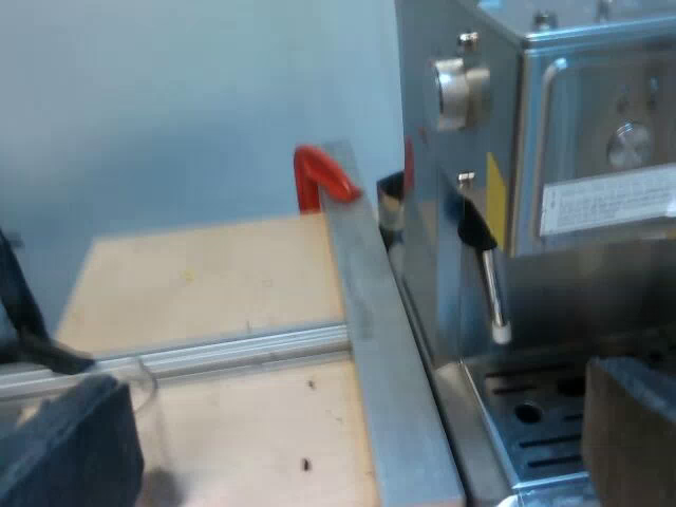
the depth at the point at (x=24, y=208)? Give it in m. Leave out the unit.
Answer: 1.308
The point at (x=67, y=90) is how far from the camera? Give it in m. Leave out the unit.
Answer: 1.184
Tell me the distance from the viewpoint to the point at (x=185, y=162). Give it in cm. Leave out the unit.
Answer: 128.6
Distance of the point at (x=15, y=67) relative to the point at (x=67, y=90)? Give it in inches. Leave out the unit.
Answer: 3.6
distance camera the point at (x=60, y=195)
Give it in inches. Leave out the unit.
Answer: 51.2
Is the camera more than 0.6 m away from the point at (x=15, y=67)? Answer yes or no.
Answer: Yes.
